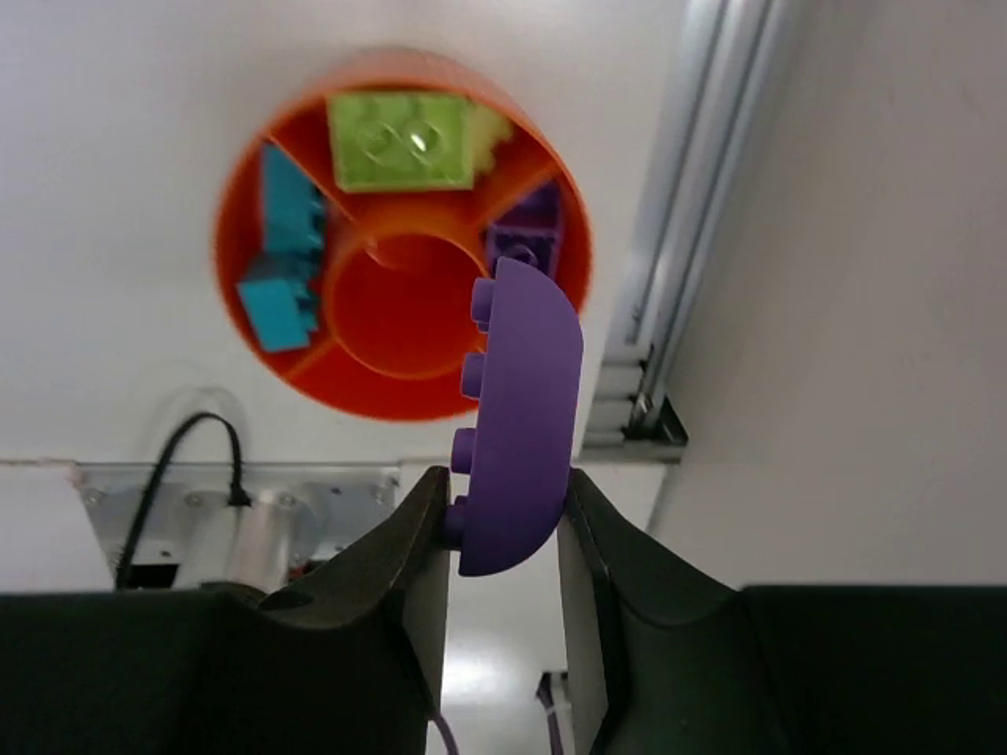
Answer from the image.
<question>Under the rule 'ignore the blue lego @ [280, 307] unless it is the nearer of it and the purple lego @ [526, 378] to the lens', is the blue lego @ [280, 307] ignored?</question>
<answer>yes</answer>
<question>If the arm reached for the image centre instead of the blue lego @ [280, 307], which way would it need to shift to reach the blue lego @ [280, 307], left or right?</question>
<answer>left</answer>
<question>Which way would you flick the purple lego @ [526, 378], right or left from the camera's view, to shrink its gap to the blue lego @ [280, 307]?</question>
<answer>left</answer>
